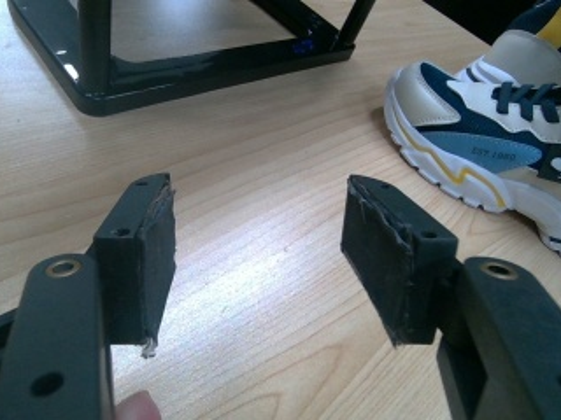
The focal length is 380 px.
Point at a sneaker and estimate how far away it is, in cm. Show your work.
Position in the image: (481, 133)
Opposite edges: (482, 205), (550, 86)
Apparent size = √((550 - 482)² + (205 - 86)²) = 137 px
Real size ≈ 8.8 cm
Depth = focal length · real size / apparent size = 380 · 8.8 / 137 = 24.4 cm
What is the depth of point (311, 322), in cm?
18.0
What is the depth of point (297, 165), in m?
0.247
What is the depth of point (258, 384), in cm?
15.6
